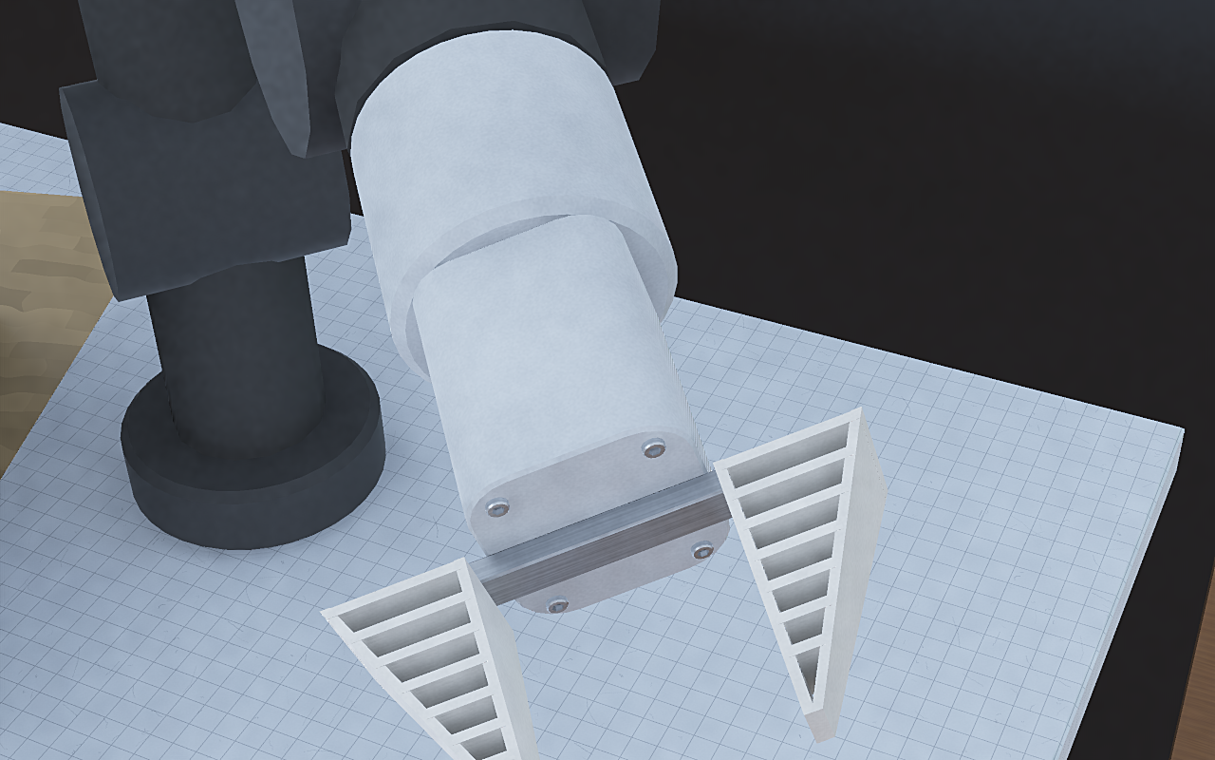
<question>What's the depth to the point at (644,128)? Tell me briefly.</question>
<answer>It's about 49.7 inches away.</answer>
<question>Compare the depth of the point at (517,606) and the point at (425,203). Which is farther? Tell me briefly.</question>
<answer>The point at (517,606) lies farther out.</answer>
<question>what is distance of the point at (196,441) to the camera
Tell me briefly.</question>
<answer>The point at (196,441) sits about 34.4 inches away.</answer>
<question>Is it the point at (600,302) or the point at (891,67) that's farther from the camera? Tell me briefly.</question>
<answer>The point at (891,67).</answer>
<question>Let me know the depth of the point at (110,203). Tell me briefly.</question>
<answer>30.1 inches from the camera.</answer>
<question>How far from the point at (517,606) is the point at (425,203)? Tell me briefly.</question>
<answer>Looks like 16.7 inches.</answer>
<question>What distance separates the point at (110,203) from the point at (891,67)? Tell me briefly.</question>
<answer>Straight line: 21.4 inches.</answer>
